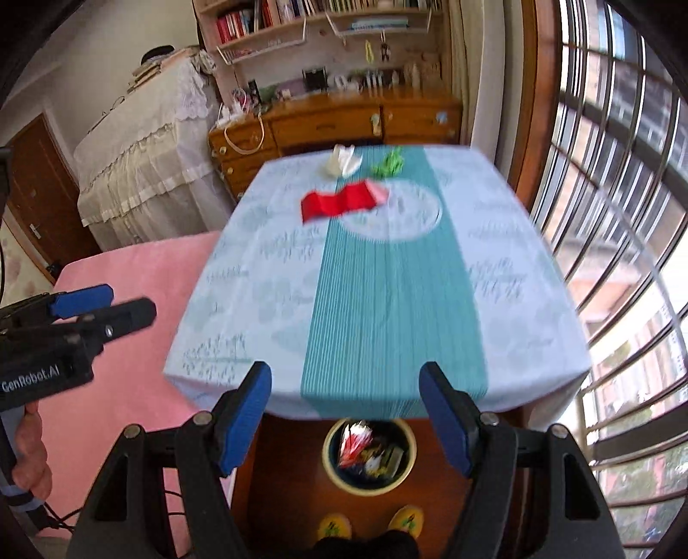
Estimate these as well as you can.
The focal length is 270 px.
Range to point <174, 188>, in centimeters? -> approx. 113.5 centimeters
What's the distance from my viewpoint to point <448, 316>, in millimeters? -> approx. 334 millimeters
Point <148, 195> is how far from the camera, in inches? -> approx. 44.8 inches
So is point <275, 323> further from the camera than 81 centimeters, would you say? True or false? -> false
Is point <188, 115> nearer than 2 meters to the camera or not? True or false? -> true
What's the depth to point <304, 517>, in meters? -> approx. 0.666 meters
